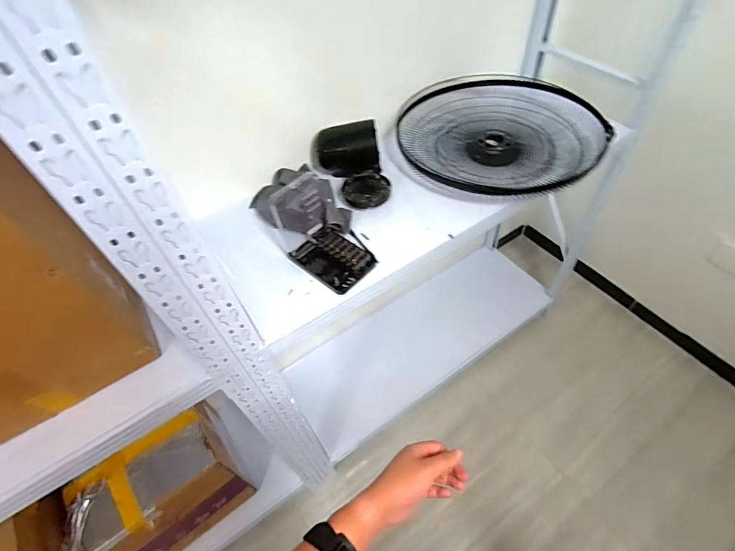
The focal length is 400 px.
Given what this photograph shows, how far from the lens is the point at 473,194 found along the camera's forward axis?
939 mm

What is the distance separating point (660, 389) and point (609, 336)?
9.97 inches

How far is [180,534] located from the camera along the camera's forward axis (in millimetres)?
1112

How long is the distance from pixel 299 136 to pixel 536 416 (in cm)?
125.3

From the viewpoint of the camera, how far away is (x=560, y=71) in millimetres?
1206

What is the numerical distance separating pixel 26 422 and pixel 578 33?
1626mm

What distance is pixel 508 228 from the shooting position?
2003 mm

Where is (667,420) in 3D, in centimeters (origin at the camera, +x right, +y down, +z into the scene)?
(110.4, 53.5, 142.2)

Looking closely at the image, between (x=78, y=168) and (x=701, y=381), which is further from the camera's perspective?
(x=701, y=381)

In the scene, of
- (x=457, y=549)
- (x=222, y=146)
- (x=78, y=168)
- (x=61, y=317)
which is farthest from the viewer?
(x=457, y=549)

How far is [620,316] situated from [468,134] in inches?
44.24

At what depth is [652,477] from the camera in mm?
1269

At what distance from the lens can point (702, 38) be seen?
134.3 cm

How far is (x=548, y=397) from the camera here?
1.495 metres

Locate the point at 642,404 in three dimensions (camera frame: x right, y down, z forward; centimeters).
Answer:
(104.2, 48.9, 146.5)

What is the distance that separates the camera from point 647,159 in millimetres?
1665

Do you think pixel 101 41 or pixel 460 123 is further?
pixel 460 123

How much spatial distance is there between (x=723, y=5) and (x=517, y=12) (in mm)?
722

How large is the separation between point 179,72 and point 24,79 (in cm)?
46.2

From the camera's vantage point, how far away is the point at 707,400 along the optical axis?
1.426 meters

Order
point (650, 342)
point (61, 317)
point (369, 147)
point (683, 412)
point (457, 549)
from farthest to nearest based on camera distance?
point (650, 342)
point (683, 412)
point (457, 549)
point (369, 147)
point (61, 317)

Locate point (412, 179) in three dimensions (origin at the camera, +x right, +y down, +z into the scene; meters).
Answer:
(0.112, -0.233, 0.978)

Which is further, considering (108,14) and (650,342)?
(650,342)
